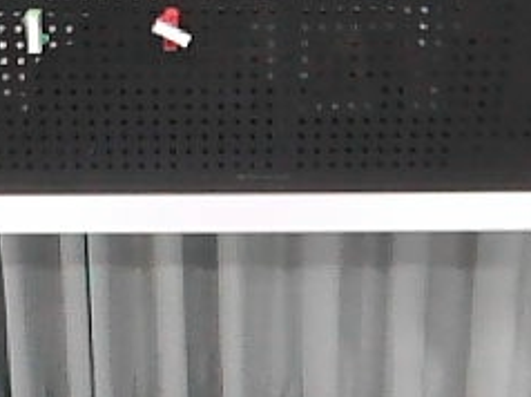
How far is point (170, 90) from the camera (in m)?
1.047
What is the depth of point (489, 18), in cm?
102.4
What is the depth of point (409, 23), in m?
1.014
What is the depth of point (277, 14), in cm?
101.9
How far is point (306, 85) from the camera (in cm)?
105.1
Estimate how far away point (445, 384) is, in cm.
205.0
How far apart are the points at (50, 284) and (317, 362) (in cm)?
50.9
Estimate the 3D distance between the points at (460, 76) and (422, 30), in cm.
6.1
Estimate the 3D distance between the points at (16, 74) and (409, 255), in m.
1.003
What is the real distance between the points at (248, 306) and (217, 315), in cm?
7.2
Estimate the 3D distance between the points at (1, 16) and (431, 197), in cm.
45.4
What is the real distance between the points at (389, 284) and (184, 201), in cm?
89.2
